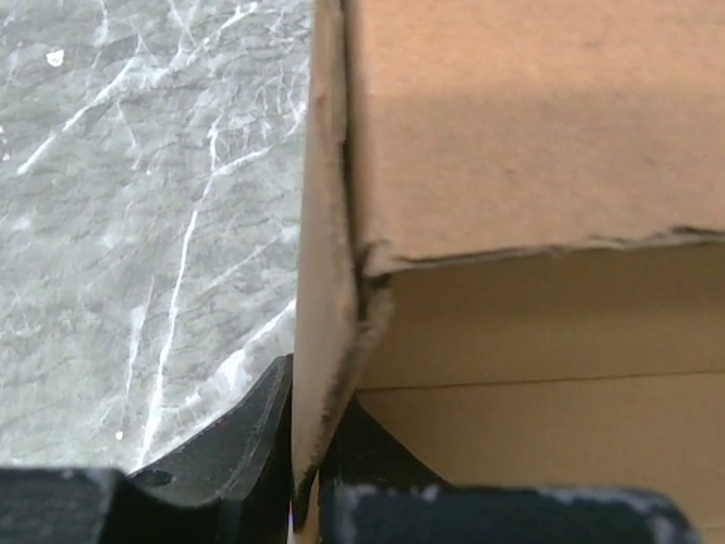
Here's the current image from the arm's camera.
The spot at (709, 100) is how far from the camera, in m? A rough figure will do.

0.07 meters

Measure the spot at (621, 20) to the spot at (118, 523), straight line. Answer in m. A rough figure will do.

0.08 meters

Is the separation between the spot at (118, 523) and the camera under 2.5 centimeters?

No

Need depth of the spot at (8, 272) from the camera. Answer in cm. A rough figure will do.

23 centimeters

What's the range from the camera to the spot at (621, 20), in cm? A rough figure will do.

7 centimeters

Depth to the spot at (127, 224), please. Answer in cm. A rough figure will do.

24 centimeters

